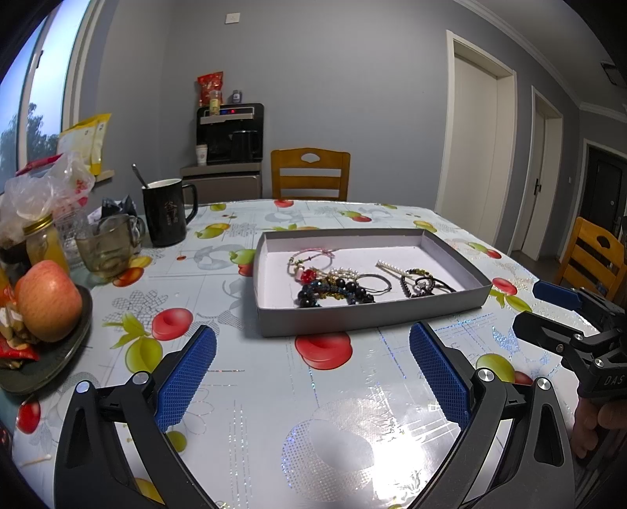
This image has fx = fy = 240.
measured distance the glossy fruit-print cloth seen at x=235, y=392 to the surface at x=390, y=218 - 54.3 cm.
the gray box seen at x=353, y=319 distance from lens - 22.7 cm.
larger camera distance the surface at x=163, y=321 or the glossy fruit-print cloth seen at x=235, y=392 - The surface at x=163, y=321.
farther from lens, the surface at x=417, y=313 or the surface at x=165, y=175 - The surface at x=165, y=175.
